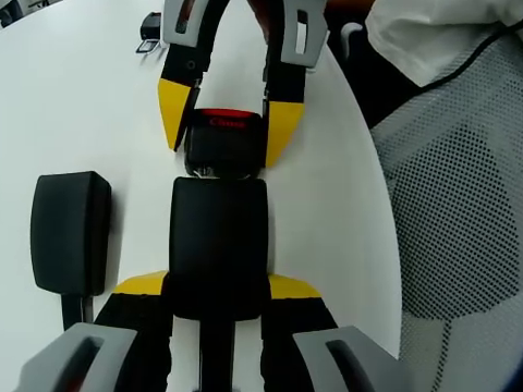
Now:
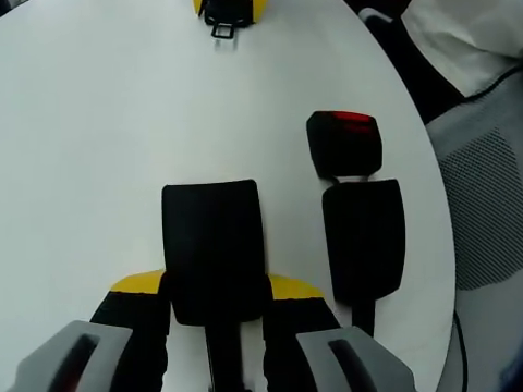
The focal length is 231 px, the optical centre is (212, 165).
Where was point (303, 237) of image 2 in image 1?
[170, 221]
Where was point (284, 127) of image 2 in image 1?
hidden
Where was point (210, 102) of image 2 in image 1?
[122, 97]
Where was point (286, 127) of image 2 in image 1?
hidden
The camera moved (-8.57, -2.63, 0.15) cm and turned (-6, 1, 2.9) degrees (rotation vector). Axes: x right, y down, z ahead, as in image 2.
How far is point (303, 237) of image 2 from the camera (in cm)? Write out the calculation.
Same point in image 1: (170, 221)
Lens distortion: too large to triangulate
Depth ≈ 13.6 cm
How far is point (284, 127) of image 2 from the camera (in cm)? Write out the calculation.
Same point in image 1: hidden, so can't triangulate
Depth ≈ 16.9 cm
